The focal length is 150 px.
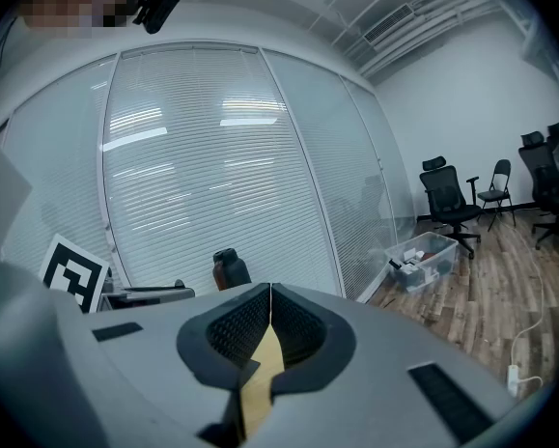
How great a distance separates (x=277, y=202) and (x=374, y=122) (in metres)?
1.900

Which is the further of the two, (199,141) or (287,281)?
(287,281)

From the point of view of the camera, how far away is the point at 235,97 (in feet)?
2.190

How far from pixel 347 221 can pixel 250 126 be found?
0.907m

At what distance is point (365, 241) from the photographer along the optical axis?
114.6 cm

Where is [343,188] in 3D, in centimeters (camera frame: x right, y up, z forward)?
(48.0, 25.9, 103.1)

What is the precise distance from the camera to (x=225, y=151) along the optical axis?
64.9cm

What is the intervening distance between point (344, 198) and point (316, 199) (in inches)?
11.36

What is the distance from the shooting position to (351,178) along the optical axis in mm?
1096

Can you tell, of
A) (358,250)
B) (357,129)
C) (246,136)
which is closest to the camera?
(246,136)

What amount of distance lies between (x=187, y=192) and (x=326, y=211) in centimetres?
78.7

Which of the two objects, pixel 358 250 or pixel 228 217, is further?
pixel 358 250

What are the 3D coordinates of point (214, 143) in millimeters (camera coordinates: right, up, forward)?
(-321, 399, 624)

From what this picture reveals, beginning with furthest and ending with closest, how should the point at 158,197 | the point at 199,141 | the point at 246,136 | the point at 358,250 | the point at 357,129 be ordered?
the point at 357,129 → the point at 358,250 → the point at 246,136 → the point at 199,141 → the point at 158,197

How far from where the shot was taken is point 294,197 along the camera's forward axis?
2.733 ft

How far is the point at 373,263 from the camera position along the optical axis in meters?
1.209

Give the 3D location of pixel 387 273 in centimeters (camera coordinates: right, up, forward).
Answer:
(114.8, -54.3, 133.7)

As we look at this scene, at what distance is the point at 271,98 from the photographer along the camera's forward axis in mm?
780

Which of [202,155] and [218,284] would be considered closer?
[218,284]

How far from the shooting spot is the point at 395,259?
1.137 metres

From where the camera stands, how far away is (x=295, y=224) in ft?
2.721

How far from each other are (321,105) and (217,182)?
1.104 m

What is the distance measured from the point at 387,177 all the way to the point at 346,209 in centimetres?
100.1
